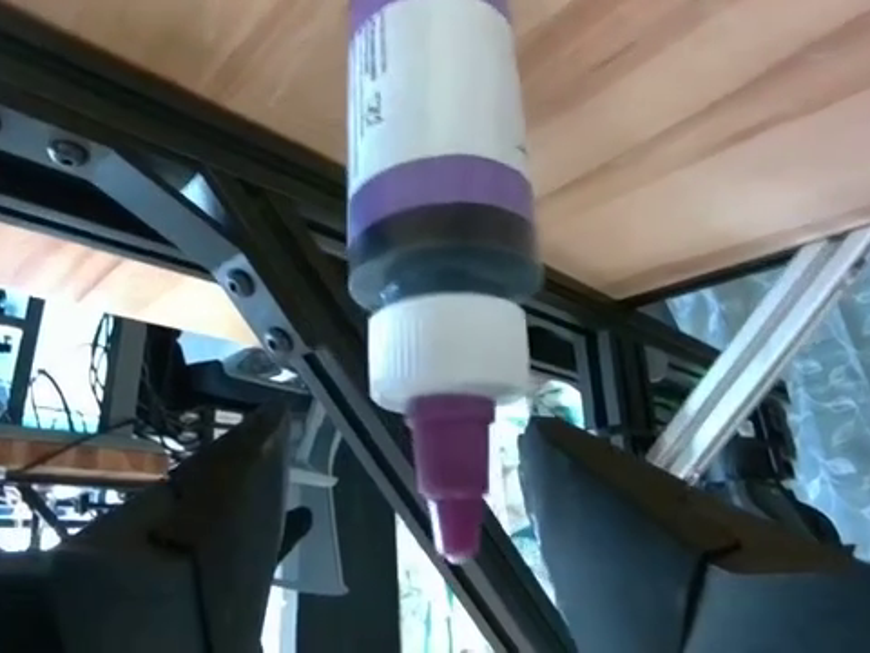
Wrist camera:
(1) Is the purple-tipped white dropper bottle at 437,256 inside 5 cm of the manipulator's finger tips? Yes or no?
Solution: yes
